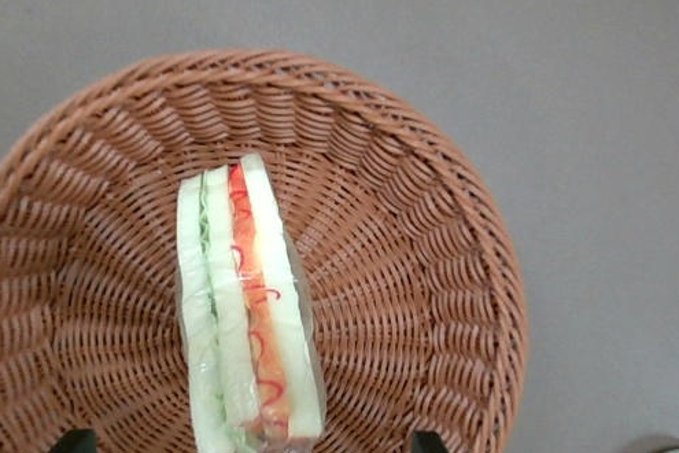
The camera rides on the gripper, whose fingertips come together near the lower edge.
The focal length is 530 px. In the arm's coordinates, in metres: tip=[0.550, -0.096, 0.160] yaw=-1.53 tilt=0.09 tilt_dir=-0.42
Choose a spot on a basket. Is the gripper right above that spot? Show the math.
Basket: pixel (63, 338)
Going straight down, the gripper lands at: (260, 401)
Gap right in the picture ~ -0.117 m
Gap up in the picture ~ 0.002 m
Picture right, in the arm's axes = (cos(yaw), sin(yaw)) = (cos(-1.53), sin(-1.53)) = (0.041, -0.999)
Picture up, in the arm's axes = (-sin(yaw), cos(yaw)) = (0.999, 0.041)
Move = gap right * picture right + gap up * picture up = -0.117 * (0.041, -0.999) + 0.002 * (0.999, 0.041) = (-0.003, 0.117) m
Goal = tip + move = (0.550, -0.096) + (-0.003, 0.117) = (0.547, 0.021) m
Length of the move = sqrt((-0.003)**2 + 0.117**2) = 0.117 m
Lined up (within 0.02 m)? 0.117 >= 0.02, so no
